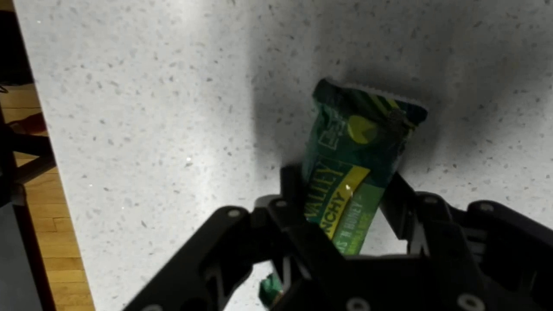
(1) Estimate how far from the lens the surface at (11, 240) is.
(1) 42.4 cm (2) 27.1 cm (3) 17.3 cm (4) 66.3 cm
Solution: (2) 27.1 cm
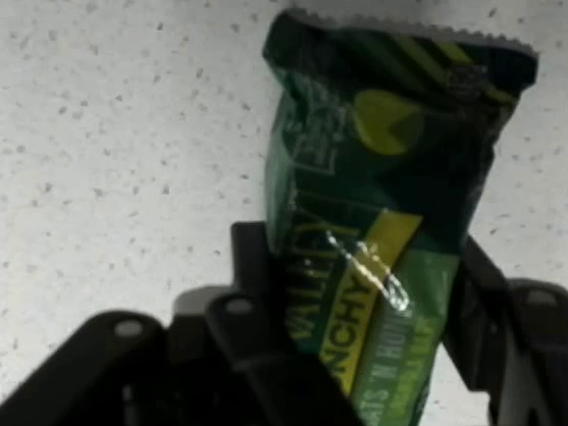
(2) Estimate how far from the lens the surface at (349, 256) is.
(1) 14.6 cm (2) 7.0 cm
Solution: (1) 14.6 cm
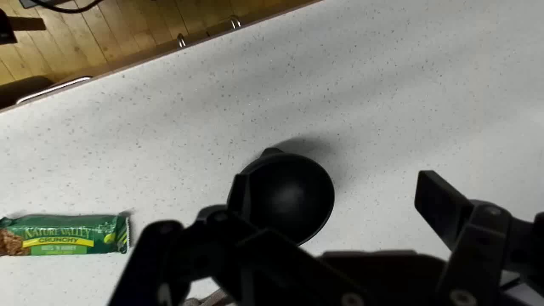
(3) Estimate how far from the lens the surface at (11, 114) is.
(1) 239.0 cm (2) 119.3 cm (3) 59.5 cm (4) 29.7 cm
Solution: (4) 29.7 cm
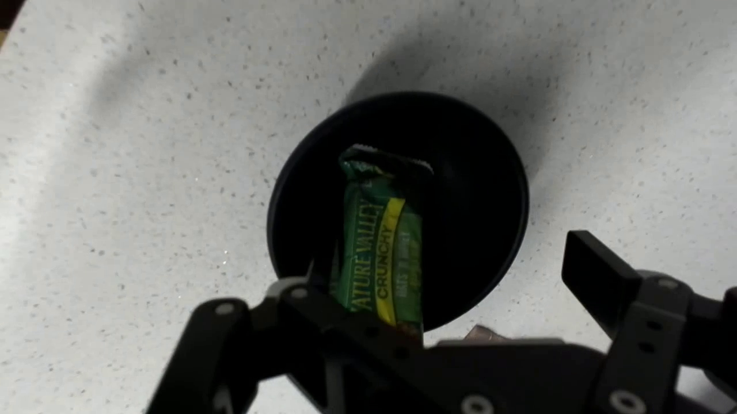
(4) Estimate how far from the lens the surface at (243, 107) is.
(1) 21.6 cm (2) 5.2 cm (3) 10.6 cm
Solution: (1) 21.6 cm
